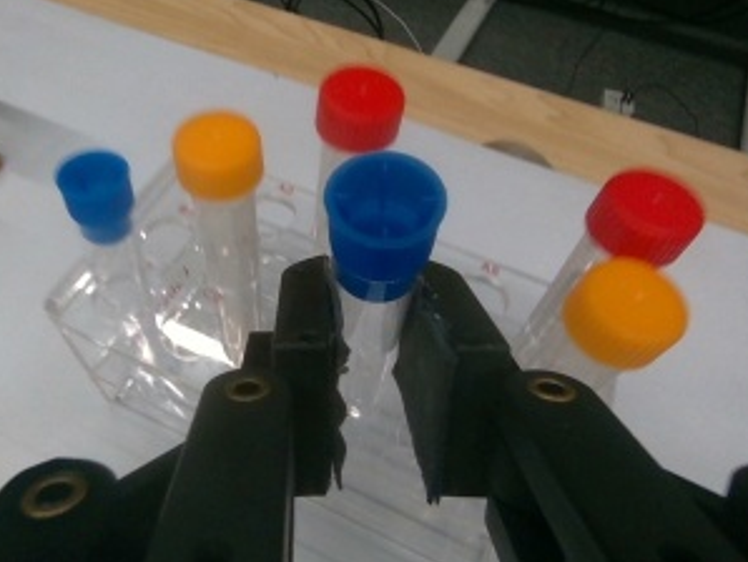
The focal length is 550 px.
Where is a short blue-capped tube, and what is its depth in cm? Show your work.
Pixel: (94, 181)
Opposite edges: (84, 154), (118, 240)
Span in pixels = √((118 - 84)² + (240 - 154)²) = 92 px
Actual span ≈ 2.2 cm
Distance from the camera = focal length · actual span / span in pixels = 550 · 2.2 / 92 = 13.2 cm
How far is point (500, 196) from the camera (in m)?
0.286
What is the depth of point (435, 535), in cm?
19.3
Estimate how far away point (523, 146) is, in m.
0.340
